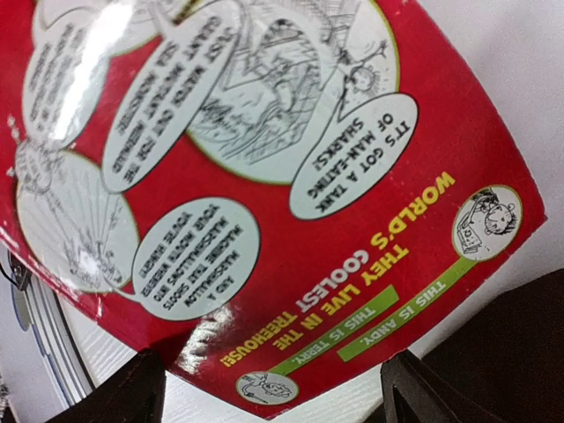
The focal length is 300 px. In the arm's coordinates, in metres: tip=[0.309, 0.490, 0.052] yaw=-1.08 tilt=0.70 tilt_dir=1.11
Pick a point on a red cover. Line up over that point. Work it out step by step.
Red cover: at (264, 176)
Where the gripper would land: (282, 364)
Offset right in the picture ≈ 0.010 m (as if seen from straight overhead; perspective puts the point's pixel left of the landing spot)
Offset up in the picture ≈ 0.056 m
Picture right, in the arm's axes = (cos(yaw), sin(yaw)) = (cos(-1.08), sin(-1.08)) = (0.471, -0.882)
Picture up, in the arm's axes = (-sin(yaw), cos(yaw)) = (0.882, 0.471)
Move = offset right × picture right + offset up × picture up = 0.010 × (0.471, -0.882) + 0.056 × (0.882, 0.471) = (0.054, 0.018) m
New position = tip + move = (0.309, 0.490) + (0.054, 0.018) = (0.363, 0.508) m
Distance to move = √(0.054² + 0.018²) = 0.057 m
Lined up to begin with (within 0.02 m)? 0.057 ≥ 0.02, so no
